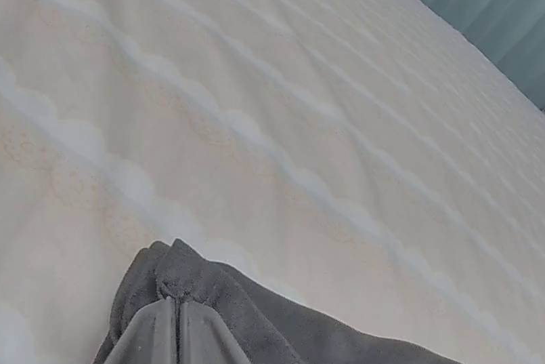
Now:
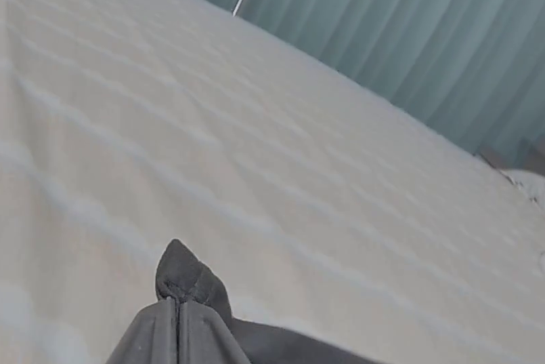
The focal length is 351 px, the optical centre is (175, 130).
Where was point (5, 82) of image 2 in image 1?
out of view
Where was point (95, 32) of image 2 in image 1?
out of view
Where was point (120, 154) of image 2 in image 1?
[194, 25]
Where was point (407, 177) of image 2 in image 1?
[473, 106]
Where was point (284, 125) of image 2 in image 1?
[356, 29]
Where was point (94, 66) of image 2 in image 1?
out of view
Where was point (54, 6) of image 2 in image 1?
out of view
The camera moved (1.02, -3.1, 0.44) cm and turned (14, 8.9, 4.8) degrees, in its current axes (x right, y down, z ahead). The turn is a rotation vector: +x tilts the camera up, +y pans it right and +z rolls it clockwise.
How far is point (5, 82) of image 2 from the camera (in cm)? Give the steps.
Match in image 1: out of view, so can't triangulate
Estimated depth ≈ 26.8 cm
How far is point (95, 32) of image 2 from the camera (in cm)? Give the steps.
Match in image 1: out of view, so can't triangulate
Estimated depth ≈ 45.4 cm
